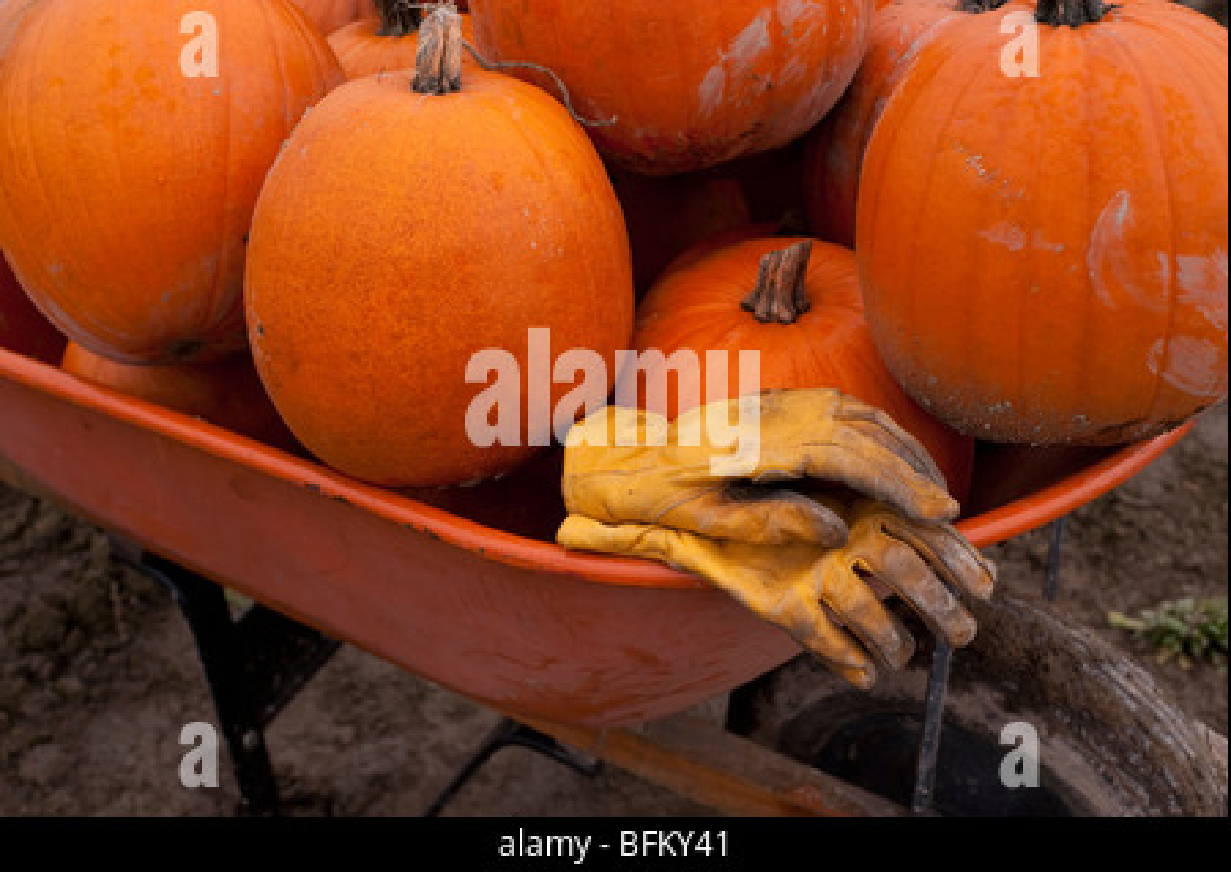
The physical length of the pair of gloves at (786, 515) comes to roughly 242 mm.
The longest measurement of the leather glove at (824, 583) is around 232 mm.
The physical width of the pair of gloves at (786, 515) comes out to 126 mm.
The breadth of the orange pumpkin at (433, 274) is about 268 mm.
